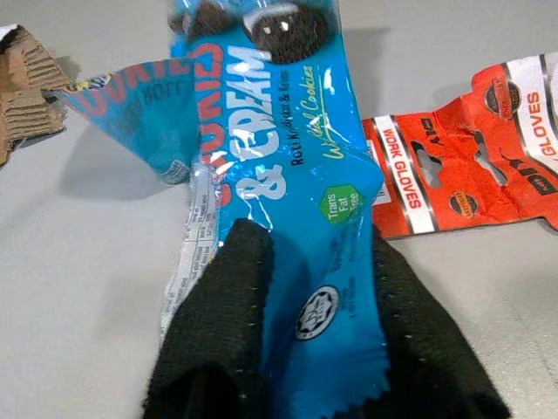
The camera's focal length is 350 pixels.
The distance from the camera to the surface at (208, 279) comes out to 7.3 cm.
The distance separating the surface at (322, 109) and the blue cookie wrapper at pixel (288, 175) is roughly 3.3 cm.
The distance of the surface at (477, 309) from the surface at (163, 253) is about 9.1 cm.
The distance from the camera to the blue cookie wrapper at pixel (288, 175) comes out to 12.0 cm.
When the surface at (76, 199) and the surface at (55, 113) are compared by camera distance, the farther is the surface at (55, 113).
